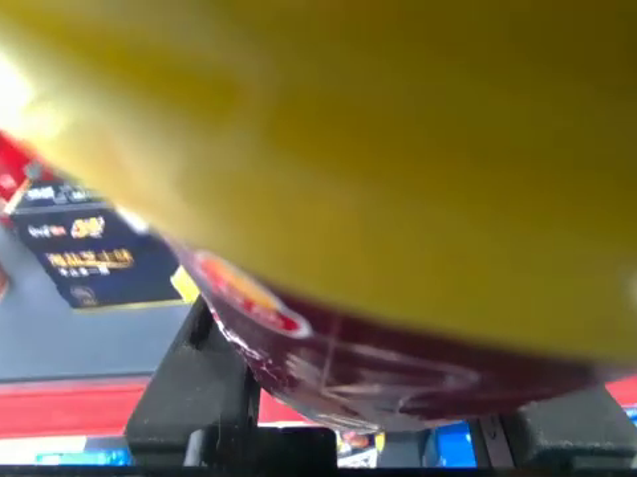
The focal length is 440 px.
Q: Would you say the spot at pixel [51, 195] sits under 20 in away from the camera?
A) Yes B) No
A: A) Yes
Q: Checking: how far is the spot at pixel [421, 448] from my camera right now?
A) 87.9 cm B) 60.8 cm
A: B) 60.8 cm
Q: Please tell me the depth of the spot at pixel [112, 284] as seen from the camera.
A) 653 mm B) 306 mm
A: B) 306 mm
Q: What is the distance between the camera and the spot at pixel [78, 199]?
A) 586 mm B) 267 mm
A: B) 267 mm
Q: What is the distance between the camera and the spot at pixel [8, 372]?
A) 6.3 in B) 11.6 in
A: B) 11.6 in
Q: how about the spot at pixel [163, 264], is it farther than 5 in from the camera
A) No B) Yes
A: B) Yes
